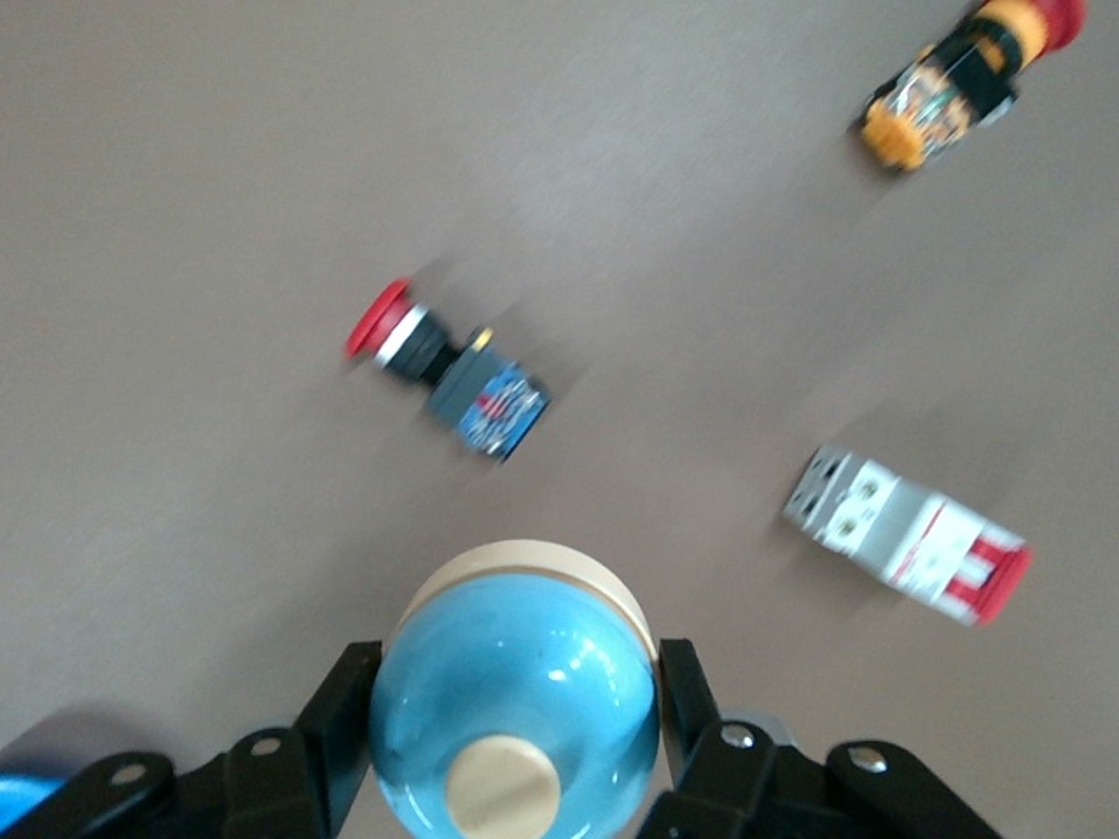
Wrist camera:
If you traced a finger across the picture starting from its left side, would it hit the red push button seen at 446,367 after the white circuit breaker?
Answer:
No.
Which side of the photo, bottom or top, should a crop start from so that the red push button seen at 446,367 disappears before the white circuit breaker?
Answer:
Top.
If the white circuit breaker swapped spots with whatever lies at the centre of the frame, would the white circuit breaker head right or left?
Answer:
Left.
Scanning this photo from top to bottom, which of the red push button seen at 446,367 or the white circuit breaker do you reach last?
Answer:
The white circuit breaker.
